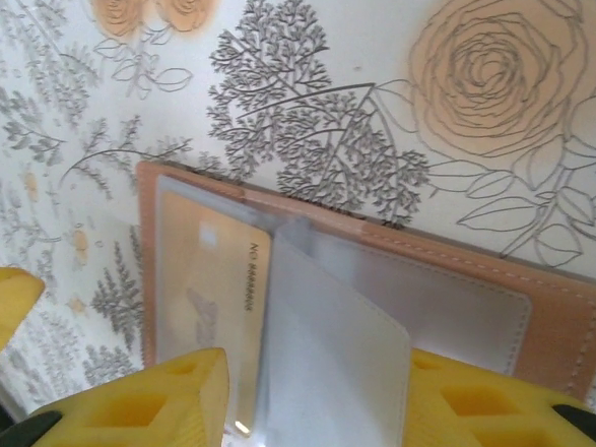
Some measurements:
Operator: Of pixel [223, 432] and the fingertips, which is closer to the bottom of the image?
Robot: pixel [223, 432]
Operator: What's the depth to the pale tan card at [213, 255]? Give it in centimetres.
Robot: 14.8
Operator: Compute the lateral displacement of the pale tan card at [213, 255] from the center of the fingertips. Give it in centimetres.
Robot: 3.3 to the left
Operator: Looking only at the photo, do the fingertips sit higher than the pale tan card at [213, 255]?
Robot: no
